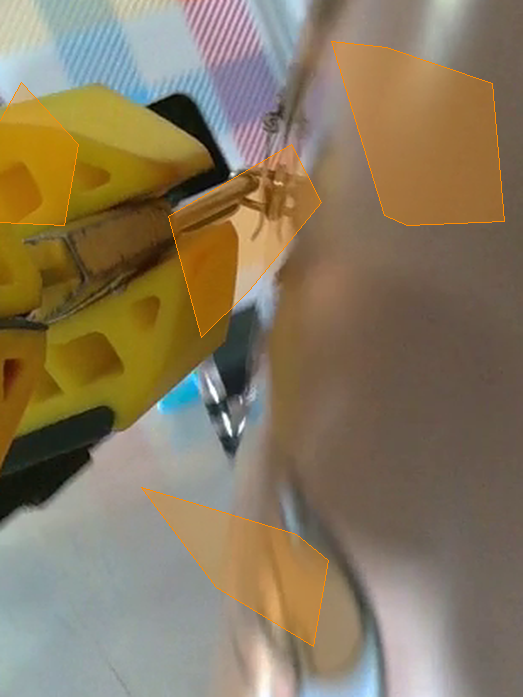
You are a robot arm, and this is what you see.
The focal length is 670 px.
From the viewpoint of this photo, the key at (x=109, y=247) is 3.8 inches away.
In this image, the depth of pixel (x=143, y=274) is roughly 4.1 inches.
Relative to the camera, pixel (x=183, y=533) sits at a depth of 13.7 inches.
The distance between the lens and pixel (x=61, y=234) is 3.6 inches.
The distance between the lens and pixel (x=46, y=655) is 11.2 inches.
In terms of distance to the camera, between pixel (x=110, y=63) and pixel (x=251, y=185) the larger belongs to pixel (x=110, y=63).
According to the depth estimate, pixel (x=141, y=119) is 4.4 inches from the camera.
